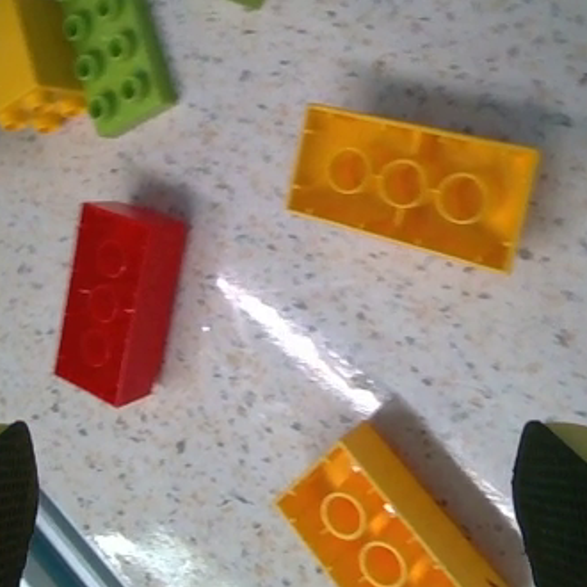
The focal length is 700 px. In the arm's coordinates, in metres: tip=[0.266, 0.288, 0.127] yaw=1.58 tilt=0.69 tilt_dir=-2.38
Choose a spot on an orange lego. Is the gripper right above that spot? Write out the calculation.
Orange lego: pixel (413, 184)
Where the gripper would land: (480, 329)
Error right in the picture ≈ -0.013 m
Error up in the picture ≈ 0.041 m
Picture right, in the arm's axes = (cos(yaw), sin(yaw)) = (cos(1.58), sin(1.58)) = (-0.009, 1.000)
Picture up, in the arm's axes = (-sin(yaw), cos(yaw)) = (-1.000, -0.009)
Move = error right × picture right + error up × picture up = -0.013 × (-0.009, 1.000) + 0.041 × (-1.000, -0.009) = (-0.041, -0.013) m
Goal = tip + move = (0.266, 0.288) + (-0.041, -0.013) = (0.225, 0.275) m
Length of the move = √((-0.041)² + (-0.013)²) = 0.043 m
Lined up (within 0.02 m)? 0.043 ≥ 0.02, so no
